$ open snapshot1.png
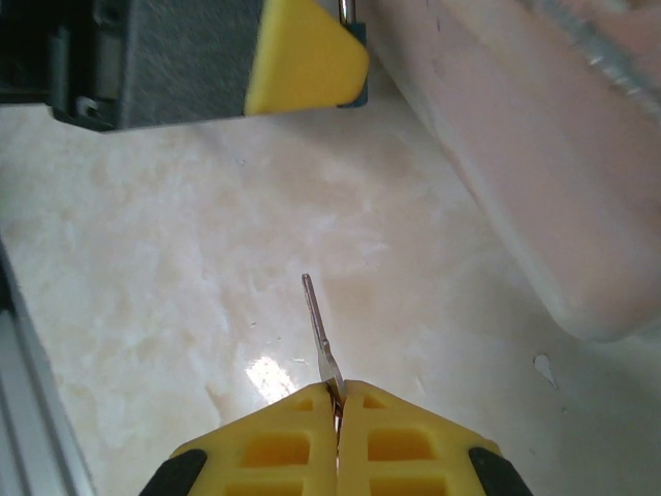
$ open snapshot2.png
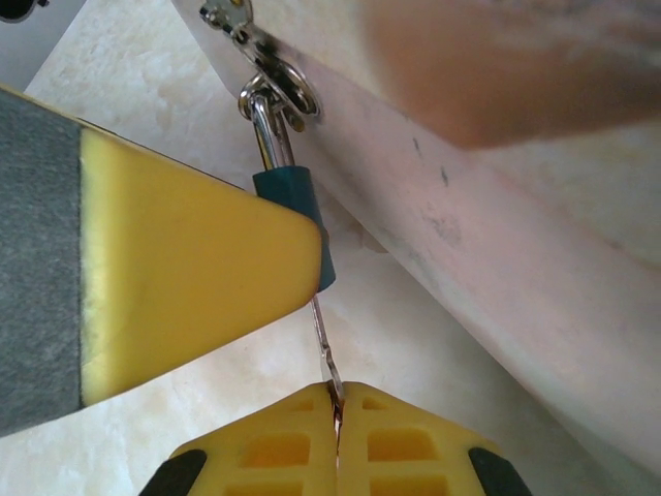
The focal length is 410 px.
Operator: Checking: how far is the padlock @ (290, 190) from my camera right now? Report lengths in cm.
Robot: The camera is 8.1 centimetres from the padlock @ (290, 190).
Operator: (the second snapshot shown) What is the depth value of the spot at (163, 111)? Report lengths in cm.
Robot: 28.5 centimetres from the camera.
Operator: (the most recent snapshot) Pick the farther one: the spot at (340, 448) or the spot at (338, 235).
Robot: The spot at (338, 235) is further away.
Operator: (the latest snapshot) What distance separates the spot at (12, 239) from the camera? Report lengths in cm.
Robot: Maybe 4.9 centimetres.
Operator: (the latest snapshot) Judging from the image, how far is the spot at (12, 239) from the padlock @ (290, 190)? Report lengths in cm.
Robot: Around 4.5 centimetres, point to point.
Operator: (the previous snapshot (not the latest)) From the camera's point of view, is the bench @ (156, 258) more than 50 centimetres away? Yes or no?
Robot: No.
